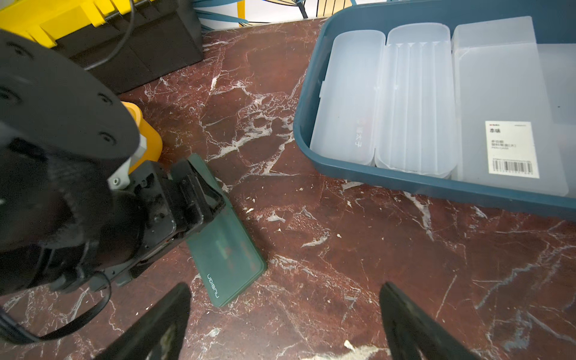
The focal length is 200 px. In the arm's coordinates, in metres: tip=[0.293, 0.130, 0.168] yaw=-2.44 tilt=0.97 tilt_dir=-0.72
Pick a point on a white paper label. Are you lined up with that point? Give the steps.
White paper label: pixel (508, 135)
Going straight down, the gripper lands at: (312, 292)
Gap right in the picture ≈ 0.198 m
Gap up in the picture ≈ 0.124 m
Picture right, in the arm's axes = (cos(yaw), sin(yaw)) = (cos(-2.44), sin(-2.44)) = (-0.764, -0.645)
Picture up, in the arm's axes = (-sin(yaw), cos(yaw)) = (0.645, -0.764)
Move = gap right × picture right + gap up × picture up = 0.198 × (-0.764, -0.645) + 0.124 × (0.645, -0.764) = (-0.071, -0.222) m
Goal = tip + move = (0.293, 0.130) + (-0.071, -0.222) = (0.222, -0.092) m
Distance to move = √((-0.071)² + (-0.222)²) = 0.233 m
Lined up (within 0.02 m)? 0.233 ≥ 0.02, so no
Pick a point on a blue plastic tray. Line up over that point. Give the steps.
Blue plastic tray: pixel (391, 15)
Going straight down, the gripper lands at: (312, 292)
Gap right in the picture ≈ 0.136 m
Gap up in the picture ≈ 0.325 m
Picture right, in the arm's axes = (cos(yaw), sin(yaw)) = (cos(-2.44), sin(-2.44)) = (-0.764, -0.645)
Picture up, in the arm's axes = (-sin(yaw), cos(yaw)) = (0.645, -0.764)
Move = gap right × picture right + gap up × picture up = 0.136 × (-0.764, -0.645) + 0.325 × (0.645, -0.764) = (0.106, -0.336) m
Goal = tip + move = (0.293, 0.130) + (0.106, -0.336) = (0.399, -0.206) m
Distance to move = √(0.106² + (-0.336)²) = 0.352 m
Lined up to begin with (within 0.02 m)? 0.352 ≥ 0.02, so no
